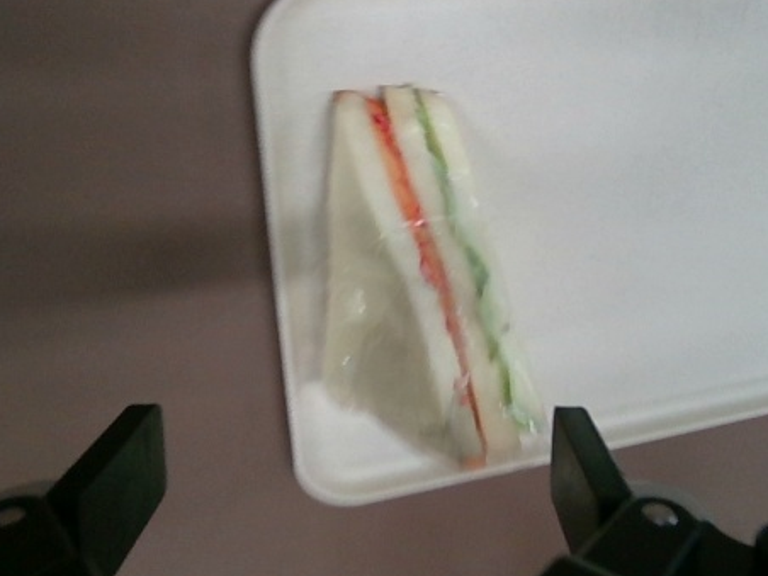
Could you estimate how far the cream tray at x=712, y=177 is from the camera? It's roughly 34.2 cm from the lens.
How big a vertical shift, in the end effector's frame, aims the gripper at the sandwich at x=425, y=271? Shift 1.0 cm up to line up.
How far ahead of the fingertips, along the gripper's axis, is the sandwich at x=425, y=271? Close to 9.6 cm.
how much to nudge the hand left or right for the sandwich at x=425, y=271 Should be 1.8 cm right.
Before grasping, in my camera's picture, do I need to go up or down to point straight at the cream tray at x=712, y=177? Up, in the image.
